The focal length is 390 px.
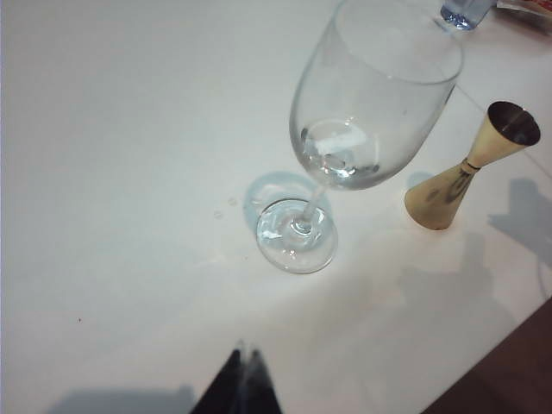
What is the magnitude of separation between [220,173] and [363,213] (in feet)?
0.464

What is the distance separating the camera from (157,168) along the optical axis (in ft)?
1.162

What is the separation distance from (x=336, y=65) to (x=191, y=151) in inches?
8.87

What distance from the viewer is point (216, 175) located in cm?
36.4

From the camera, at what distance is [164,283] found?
302 millimetres

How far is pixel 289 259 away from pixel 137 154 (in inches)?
6.59

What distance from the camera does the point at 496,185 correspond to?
1.425 feet

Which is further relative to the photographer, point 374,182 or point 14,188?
point 14,188

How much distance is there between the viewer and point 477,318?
0.342m

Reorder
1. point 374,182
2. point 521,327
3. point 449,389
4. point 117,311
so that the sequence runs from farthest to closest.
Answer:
point 521,327
point 449,389
point 117,311
point 374,182

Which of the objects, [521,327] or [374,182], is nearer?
[374,182]

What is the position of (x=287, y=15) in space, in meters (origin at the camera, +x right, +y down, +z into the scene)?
(0.006, -0.254, 0.519)

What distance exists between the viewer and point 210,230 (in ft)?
1.092

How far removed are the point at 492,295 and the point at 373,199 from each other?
137mm

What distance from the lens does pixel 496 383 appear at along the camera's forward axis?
1.063 ft

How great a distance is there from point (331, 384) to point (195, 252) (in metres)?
0.146

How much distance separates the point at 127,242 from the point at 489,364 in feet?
1.019

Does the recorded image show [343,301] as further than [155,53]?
No

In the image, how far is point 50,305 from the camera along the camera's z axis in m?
0.277

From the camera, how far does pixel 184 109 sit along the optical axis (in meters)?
0.397

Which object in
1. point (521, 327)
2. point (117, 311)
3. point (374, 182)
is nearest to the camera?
point (374, 182)

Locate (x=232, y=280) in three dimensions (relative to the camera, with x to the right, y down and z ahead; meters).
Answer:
(-0.041, 0.058, 0.314)

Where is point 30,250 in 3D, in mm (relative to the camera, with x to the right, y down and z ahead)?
(-189, 32, 294)
